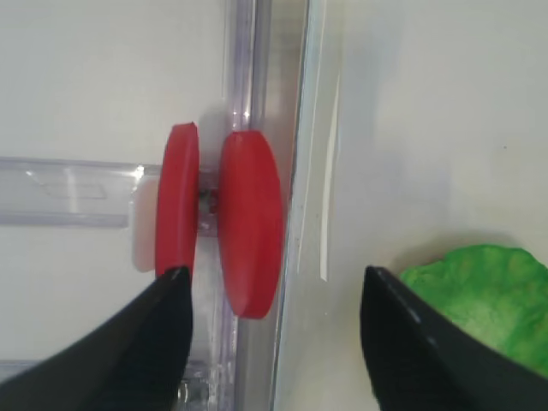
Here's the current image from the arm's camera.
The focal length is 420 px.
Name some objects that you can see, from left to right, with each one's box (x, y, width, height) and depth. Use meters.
- red oval object: [155, 123, 45, 154]; 0.142 m
- red oval object: [217, 131, 66, 188]; 0.153 m
- green crumpled leaf: [401, 245, 147, 133]; 0.227 m

